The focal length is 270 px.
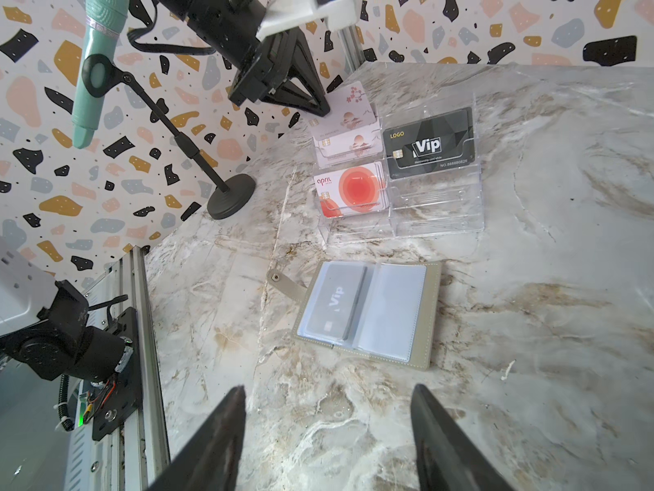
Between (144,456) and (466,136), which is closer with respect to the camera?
(466,136)

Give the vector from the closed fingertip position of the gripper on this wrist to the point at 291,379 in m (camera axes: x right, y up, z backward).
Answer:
(-0.039, -0.084, -0.201)

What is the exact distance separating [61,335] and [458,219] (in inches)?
19.38

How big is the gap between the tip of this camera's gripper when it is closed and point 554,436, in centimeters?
19.5

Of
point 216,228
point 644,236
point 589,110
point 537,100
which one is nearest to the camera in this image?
point 644,236

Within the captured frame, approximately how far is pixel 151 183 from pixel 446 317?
2.172ft

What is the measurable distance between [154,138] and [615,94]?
773mm

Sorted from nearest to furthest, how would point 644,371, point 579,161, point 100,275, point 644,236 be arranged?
point 644,371
point 644,236
point 579,161
point 100,275

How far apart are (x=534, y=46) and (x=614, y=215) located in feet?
1.048

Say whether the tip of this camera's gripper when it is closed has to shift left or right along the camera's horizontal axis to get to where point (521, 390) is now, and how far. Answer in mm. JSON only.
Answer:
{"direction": "right", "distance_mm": 148}

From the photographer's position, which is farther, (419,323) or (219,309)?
(219,309)

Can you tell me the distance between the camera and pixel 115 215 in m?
0.616

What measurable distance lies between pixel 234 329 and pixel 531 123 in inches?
18.38

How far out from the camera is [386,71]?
0.626 metres

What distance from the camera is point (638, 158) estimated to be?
0.272 m

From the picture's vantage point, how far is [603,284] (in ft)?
0.740

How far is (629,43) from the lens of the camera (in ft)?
1.138

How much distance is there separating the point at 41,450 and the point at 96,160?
470 millimetres

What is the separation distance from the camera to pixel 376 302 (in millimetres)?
294

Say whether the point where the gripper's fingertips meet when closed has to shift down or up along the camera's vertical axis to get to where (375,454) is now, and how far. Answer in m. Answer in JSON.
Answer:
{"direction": "down", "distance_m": 0.109}

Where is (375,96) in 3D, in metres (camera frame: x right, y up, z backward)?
(0.101, 0.292, -0.579)

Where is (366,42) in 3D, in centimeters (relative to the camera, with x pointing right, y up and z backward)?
(9.9, 47.2, -68.4)

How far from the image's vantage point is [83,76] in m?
0.390

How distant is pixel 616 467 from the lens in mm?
170

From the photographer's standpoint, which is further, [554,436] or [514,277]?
[514,277]

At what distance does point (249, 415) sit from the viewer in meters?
0.292

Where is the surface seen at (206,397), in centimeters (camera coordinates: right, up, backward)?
(-14.4, -16.8, -32.8)
